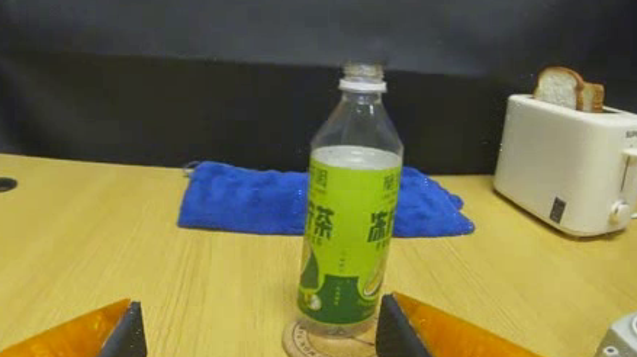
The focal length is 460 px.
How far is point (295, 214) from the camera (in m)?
0.49
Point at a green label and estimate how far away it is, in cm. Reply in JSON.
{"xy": [351, 190], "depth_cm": 25.3}
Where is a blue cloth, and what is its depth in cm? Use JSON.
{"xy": [235, 200], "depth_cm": 51.3}
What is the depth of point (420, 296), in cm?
33.1
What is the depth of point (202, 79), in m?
0.63
